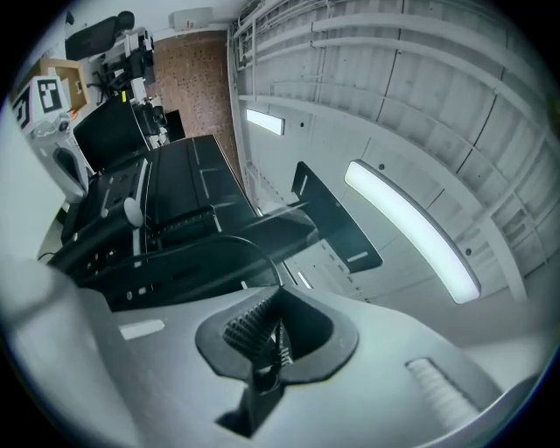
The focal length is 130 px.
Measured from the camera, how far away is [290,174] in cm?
223.3

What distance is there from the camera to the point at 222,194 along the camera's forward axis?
1.103 feet

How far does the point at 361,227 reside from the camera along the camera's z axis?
138.1 cm

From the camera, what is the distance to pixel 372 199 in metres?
0.751

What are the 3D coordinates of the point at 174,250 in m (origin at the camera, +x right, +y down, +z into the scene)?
(-0.139, 0.038, 0.140)

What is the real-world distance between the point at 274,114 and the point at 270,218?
2.430 meters

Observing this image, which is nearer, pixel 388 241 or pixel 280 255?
pixel 280 255

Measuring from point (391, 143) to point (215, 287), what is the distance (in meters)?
1.125

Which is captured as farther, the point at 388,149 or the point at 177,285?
the point at 388,149

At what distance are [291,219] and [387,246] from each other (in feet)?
4.822

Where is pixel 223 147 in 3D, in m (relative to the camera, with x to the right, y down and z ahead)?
(-1.575, -1.977, 3.076)

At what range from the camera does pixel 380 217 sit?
3.710 feet

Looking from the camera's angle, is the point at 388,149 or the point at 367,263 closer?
the point at 367,263

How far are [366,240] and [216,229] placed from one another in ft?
0.971

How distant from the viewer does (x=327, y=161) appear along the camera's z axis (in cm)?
143.3

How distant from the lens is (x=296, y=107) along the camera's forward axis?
3.929 feet

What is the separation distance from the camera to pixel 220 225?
284mm
